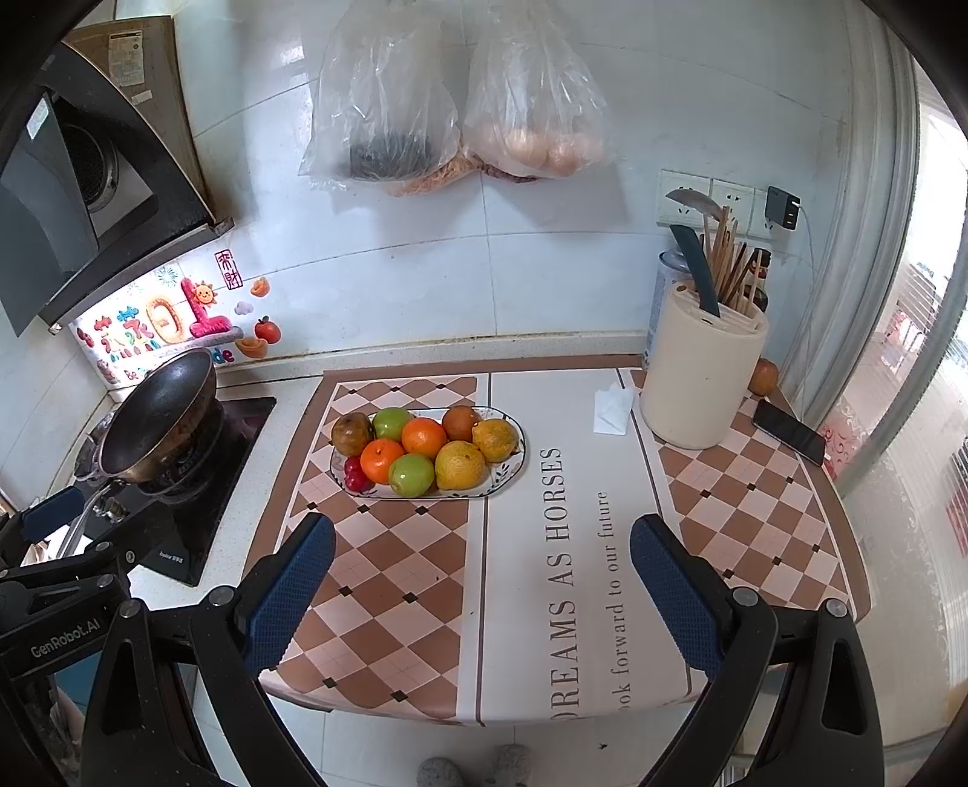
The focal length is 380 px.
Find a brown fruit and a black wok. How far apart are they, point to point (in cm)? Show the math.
Brown fruit: pixel (351, 433), depth ≈ 48.0 cm
Black wok: pixel (161, 418), depth ≈ 54.5 cm
Difference in the image plane ≈ 46.8 cm
Depth difference = 54.5 − 48.0 = 6.5 cm
Straight-line distance = √(difference in the image plane² + depth difference²) = √(46.8² + 6.5²) = 47.2 cm
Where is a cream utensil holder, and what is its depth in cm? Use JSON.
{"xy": [702, 382], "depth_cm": 41.1}
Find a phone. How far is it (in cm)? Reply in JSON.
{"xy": [790, 431], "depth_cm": 46.9}
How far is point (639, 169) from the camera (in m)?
0.418
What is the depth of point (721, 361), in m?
0.380
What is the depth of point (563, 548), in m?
0.413
